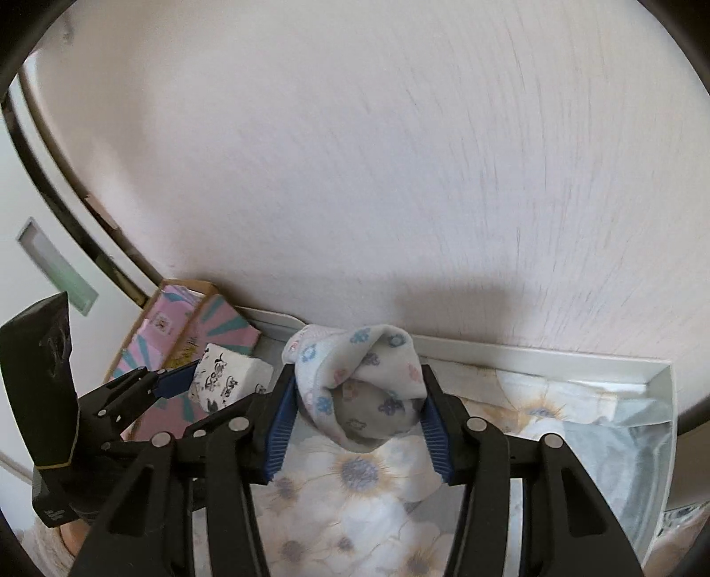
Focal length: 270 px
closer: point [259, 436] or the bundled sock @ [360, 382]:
point [259, 436]
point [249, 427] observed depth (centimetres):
7.0
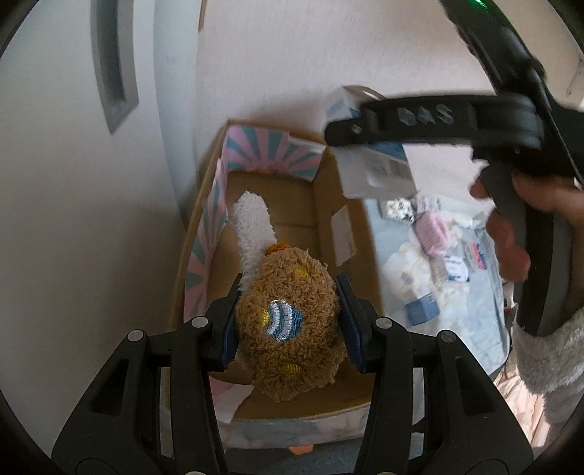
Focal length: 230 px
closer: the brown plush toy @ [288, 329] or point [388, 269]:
brown plush toy @ [288, 329]
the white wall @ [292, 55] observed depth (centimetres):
19.4
